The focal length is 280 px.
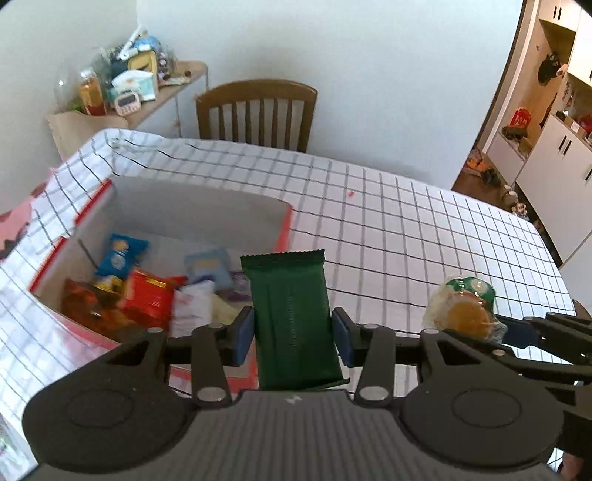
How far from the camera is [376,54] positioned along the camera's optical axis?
0.869 meters

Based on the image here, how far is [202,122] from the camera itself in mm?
847

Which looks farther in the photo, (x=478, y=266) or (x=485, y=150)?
(x=485, y=150)

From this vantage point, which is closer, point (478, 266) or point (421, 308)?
point (421, 308)

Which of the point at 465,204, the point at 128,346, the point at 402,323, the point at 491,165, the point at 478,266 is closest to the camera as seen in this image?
the point at 128,346

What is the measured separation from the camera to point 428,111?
1.016 meters

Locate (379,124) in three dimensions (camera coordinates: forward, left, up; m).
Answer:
(1.113, -0.387, 0.547)

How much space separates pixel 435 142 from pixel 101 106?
134.2 cm

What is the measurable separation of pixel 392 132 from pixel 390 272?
960 millimetres

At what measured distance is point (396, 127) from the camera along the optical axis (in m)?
1.107

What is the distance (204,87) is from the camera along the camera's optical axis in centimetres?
100.7

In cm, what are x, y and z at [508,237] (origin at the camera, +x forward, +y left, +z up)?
(50.9, -50.8, 2.2)

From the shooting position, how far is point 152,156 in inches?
21.01

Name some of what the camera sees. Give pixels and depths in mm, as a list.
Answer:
- white timer [128, 102]: 625 mm
- orange-filled jar [91, 93]: 519 mm

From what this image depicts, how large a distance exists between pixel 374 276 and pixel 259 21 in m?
1.044

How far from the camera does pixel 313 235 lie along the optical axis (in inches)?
17.56

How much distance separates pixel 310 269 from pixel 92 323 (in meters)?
0.251

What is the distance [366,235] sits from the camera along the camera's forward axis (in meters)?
0.458
